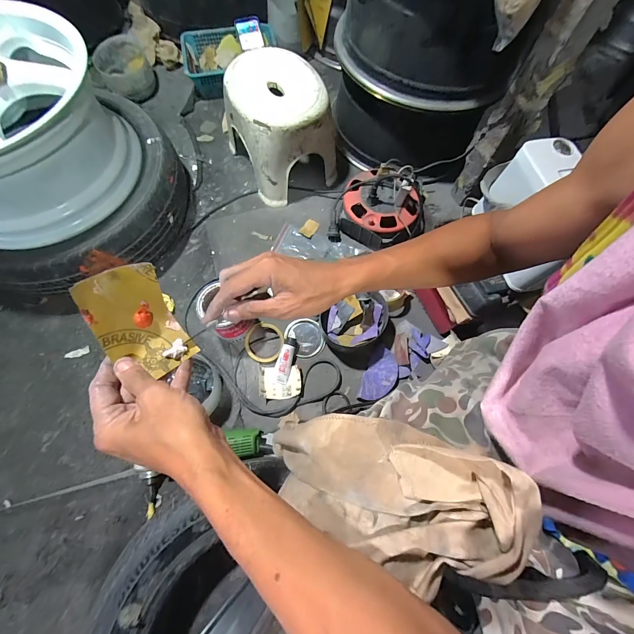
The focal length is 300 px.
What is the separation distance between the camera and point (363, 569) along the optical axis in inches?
7.85

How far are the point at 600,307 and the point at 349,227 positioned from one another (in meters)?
0.704

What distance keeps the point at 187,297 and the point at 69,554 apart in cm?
57.2

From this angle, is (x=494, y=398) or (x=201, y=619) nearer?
(x=494, y=398)

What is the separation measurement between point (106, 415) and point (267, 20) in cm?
132.4

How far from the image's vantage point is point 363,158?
0.938m

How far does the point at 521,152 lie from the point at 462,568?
0.600 metres

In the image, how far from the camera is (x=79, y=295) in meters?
0.243

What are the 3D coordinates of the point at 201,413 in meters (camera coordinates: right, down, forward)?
(-0.091, 0.076, 0.238)

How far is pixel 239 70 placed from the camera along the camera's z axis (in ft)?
2.408

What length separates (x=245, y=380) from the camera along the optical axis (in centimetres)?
71.4

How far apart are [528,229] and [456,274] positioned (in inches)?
3.59

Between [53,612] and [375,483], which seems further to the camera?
[53,612]

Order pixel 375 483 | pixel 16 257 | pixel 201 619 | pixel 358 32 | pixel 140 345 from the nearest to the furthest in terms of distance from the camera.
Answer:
pixel 375 483 < pixel 140 345 < pixel 201 619 < pixel 16 257 < pixel 358 32

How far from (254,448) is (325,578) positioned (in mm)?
469

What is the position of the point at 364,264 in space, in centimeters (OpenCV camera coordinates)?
(5.4, -5.9, 33.9)

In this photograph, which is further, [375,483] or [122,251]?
[122,251]

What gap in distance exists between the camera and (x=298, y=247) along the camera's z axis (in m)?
0.836

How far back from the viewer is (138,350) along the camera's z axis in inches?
11.45

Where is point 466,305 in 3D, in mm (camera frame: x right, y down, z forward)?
(294, -22, 592)

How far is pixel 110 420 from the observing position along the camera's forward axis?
0.235 m

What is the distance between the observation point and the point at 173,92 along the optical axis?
1050mm

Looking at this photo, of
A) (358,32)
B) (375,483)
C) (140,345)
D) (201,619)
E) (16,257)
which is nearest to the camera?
(375,483)
